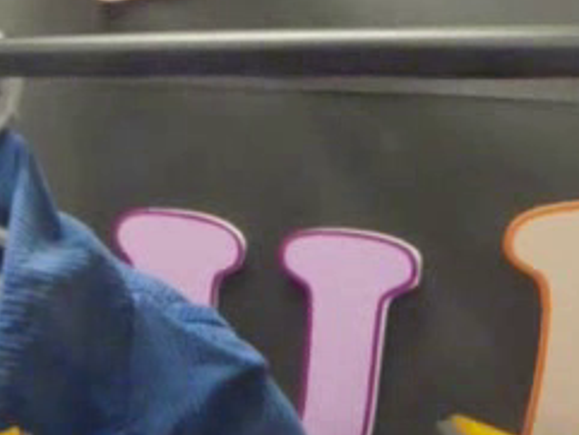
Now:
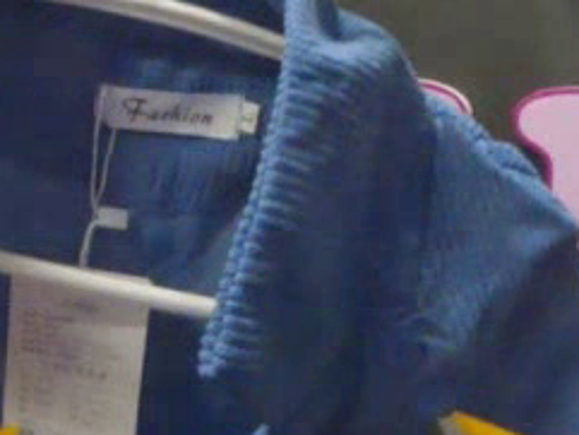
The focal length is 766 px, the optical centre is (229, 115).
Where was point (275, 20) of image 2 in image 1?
[5, 230]
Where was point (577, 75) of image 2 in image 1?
[333, 218]
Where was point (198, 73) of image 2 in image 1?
out of view
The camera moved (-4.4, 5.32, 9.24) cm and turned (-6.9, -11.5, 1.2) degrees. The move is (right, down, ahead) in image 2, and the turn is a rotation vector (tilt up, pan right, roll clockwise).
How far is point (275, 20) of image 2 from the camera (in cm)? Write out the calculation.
In image 1: (5, 230)
Lens distortion: too large to triangulate
Depth by eye: about 24.1 cm
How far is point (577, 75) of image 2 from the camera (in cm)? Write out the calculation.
In image 1: (333, 218)
Lens distortion: too large to triangulate
Depth by eye: about 53.8 cm
